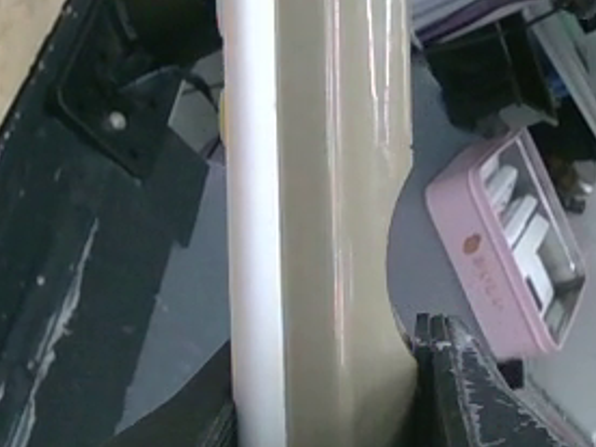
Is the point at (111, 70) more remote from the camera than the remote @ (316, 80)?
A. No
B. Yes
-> B. Yes
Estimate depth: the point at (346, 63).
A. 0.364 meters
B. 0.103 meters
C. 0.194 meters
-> B. 0.103 meters
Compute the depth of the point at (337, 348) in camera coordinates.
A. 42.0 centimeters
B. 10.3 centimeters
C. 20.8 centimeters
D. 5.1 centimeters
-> B. 10.3 centimeters
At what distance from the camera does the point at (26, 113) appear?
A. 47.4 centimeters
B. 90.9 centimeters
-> A. 47.4 centimeters
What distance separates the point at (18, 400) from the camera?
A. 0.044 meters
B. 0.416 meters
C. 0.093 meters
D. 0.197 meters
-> B. 0.416 meters
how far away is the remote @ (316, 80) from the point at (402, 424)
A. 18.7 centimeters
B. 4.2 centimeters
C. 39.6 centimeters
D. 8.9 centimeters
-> B. 4.2 centimeters
